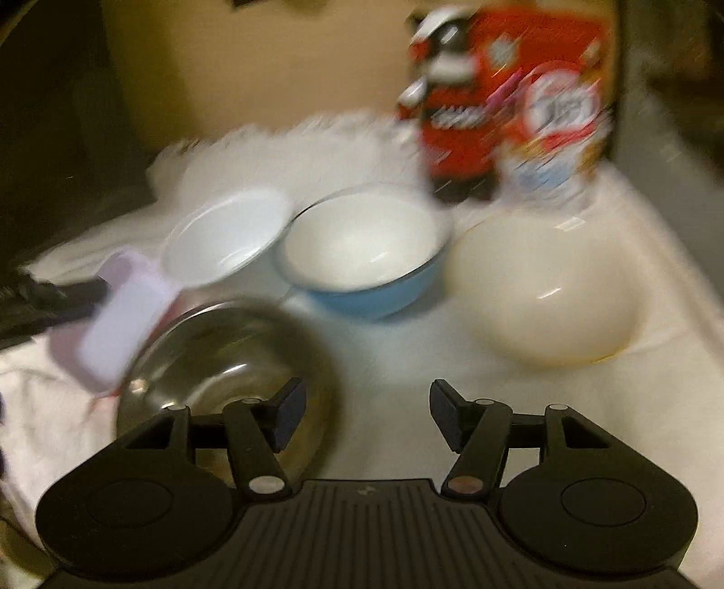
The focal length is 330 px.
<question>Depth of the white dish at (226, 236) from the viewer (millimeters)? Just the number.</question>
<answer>358</answer>
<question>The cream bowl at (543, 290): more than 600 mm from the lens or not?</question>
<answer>no</answer>
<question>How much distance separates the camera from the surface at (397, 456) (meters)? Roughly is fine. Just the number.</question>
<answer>0.21</answer>
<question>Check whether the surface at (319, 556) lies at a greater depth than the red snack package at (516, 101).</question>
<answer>no</answer>
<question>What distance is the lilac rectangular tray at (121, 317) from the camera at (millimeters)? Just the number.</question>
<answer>319</answer>
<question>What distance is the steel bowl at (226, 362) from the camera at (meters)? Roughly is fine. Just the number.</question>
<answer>0.26</answer>
